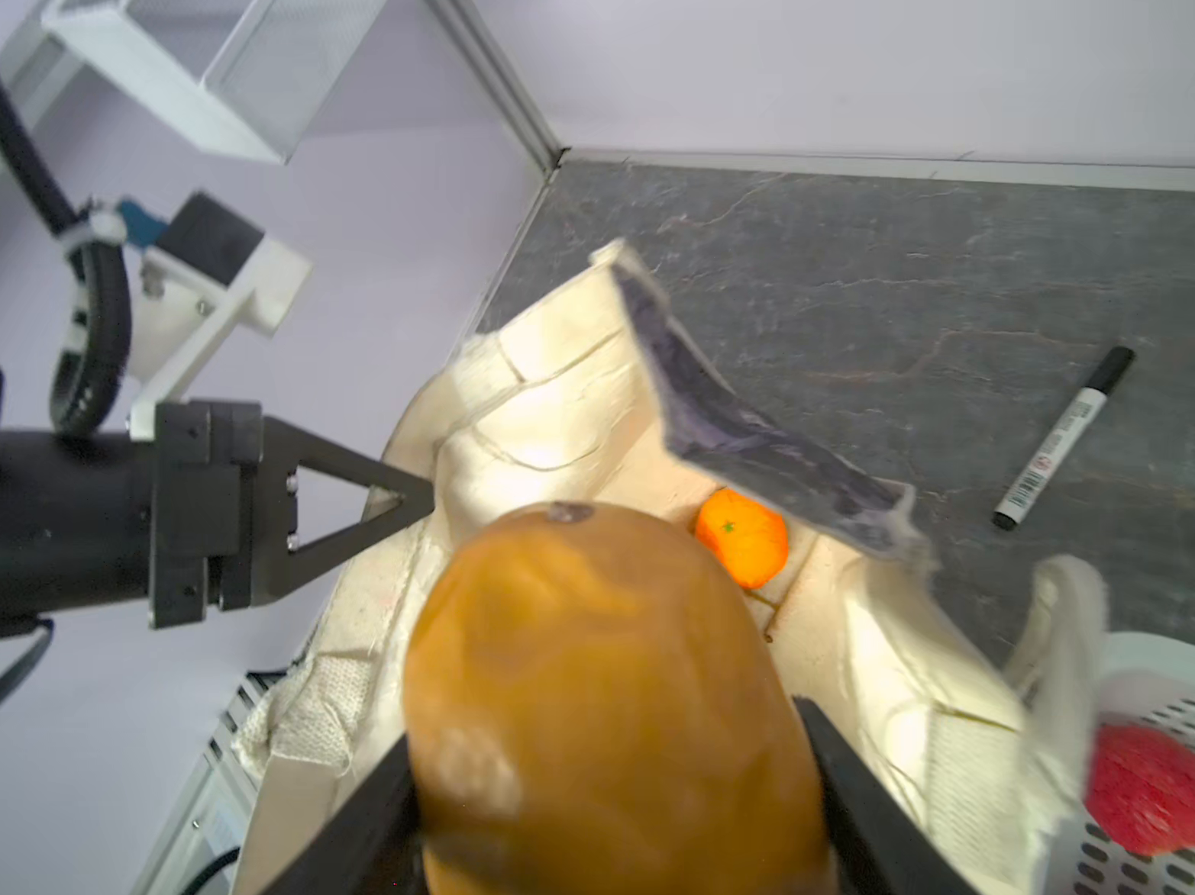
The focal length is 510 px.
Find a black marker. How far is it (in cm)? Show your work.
Pixel: (1010, 512)
Edge pixels: (999, 527), (1126, 348)
Size in the image = √((1126 − 999)² + (527 − 348)²) = 219 px
Real size ≈ 14.1 cm
Distance = focal length × real size / size in the image = 510 × 14.1 / 219 = 32.8 cm
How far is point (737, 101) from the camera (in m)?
0.51
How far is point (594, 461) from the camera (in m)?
0.27
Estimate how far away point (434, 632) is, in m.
0.07
